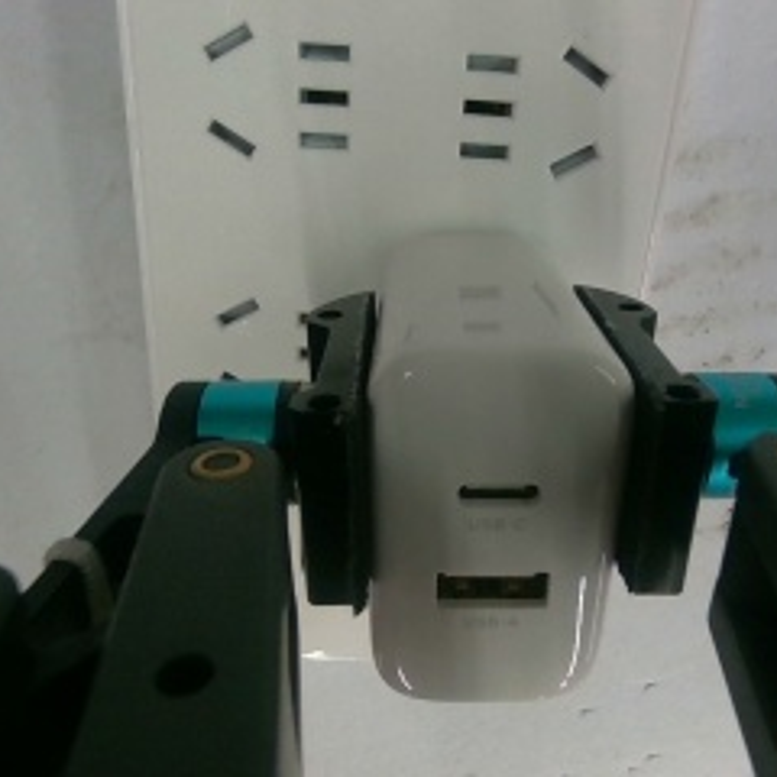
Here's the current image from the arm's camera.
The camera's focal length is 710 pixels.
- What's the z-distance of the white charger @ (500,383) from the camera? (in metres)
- about 0.080 metres
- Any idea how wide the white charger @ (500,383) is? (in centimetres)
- about 3.0 centimetres
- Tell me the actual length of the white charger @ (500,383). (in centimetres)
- about 7.0 centimetres
